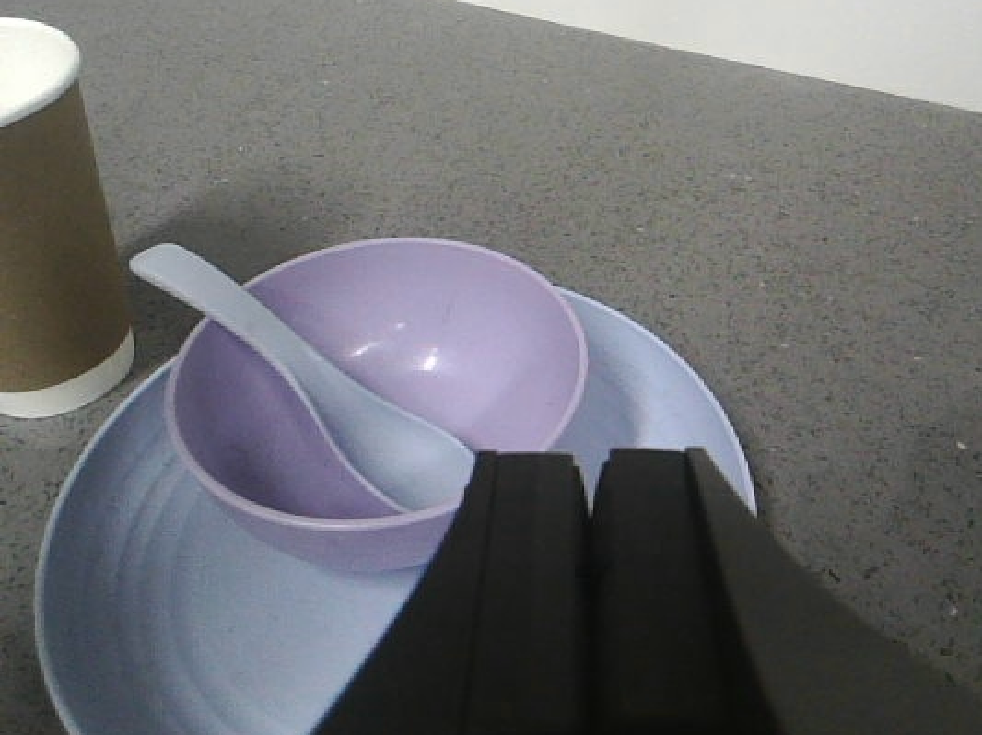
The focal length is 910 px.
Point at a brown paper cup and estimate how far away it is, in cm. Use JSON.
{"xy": [46, 231], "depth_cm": 31.4}
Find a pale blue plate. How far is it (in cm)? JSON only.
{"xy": [129, 618], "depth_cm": 28.2}
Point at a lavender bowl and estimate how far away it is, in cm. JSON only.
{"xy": [389, 387], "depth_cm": 35.4}
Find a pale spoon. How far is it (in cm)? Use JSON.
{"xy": [323, 396], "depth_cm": 32.2}
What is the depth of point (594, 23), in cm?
66.2
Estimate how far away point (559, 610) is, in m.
0.080
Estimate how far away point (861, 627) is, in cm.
7.6
